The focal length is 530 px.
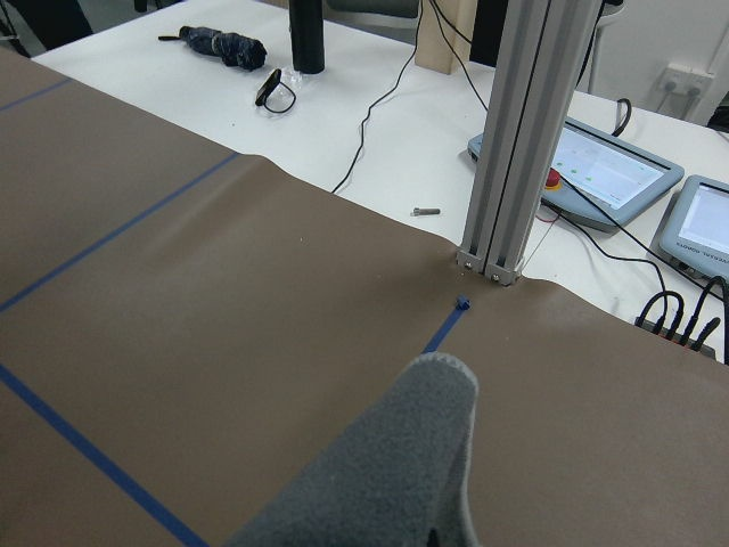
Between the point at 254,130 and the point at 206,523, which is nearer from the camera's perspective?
the point at 206,523

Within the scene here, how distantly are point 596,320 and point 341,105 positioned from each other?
0.717 metres

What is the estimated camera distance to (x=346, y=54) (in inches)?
48.95

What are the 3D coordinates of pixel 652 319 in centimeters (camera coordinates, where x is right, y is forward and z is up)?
(36.1, 66.3, -6.0)

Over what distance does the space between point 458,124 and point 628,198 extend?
357 mm

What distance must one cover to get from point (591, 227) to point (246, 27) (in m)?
1.010

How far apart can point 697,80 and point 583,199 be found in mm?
1688

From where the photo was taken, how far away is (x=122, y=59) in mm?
1211

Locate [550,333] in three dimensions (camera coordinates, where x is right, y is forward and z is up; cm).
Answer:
(18.8, 53.6, -6.3)

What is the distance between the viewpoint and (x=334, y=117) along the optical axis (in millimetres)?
1039

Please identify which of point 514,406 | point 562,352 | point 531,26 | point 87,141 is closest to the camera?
point 531,26

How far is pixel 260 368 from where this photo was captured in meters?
0.504

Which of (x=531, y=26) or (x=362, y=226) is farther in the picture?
(x=362, y=226)

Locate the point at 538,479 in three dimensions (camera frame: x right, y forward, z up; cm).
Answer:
(14.1, 43.2, -17.0)

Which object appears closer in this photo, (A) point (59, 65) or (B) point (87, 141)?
(B) point (87, 141)

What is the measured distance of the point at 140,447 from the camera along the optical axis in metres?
0.447

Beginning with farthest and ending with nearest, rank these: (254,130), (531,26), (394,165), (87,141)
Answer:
(254,130)
(394,165)
(87,141)
(531,26)

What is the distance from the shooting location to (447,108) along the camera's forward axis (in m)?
1.068

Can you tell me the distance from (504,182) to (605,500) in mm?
285

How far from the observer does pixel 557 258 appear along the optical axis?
2.499 feet

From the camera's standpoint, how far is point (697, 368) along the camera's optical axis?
0.508m

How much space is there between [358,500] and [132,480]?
0.357 m

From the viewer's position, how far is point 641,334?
538 millimetres
